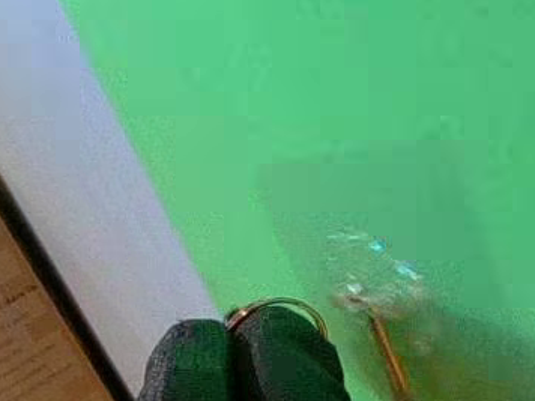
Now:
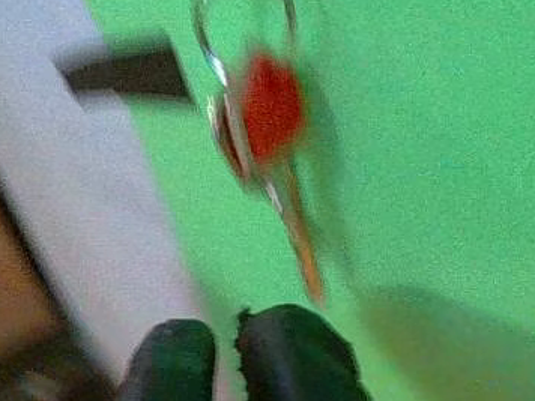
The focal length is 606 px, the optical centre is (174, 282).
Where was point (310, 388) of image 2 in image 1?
on the gripper
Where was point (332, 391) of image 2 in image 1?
on the gripper
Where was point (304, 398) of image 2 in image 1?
on the gripper
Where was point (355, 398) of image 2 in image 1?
on the gripper
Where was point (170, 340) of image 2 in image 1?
on the gripper
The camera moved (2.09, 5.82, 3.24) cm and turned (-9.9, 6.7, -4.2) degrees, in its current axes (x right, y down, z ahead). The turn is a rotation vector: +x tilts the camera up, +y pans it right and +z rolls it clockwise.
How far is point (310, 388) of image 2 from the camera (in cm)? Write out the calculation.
Match in image 1: it moves with the camera, so can't triangulate
Depth ≈ 7.5 cm
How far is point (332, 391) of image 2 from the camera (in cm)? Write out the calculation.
Match in image 1: it moves with the camera, so can't triangulate
Depth ≈ 7.4 cm
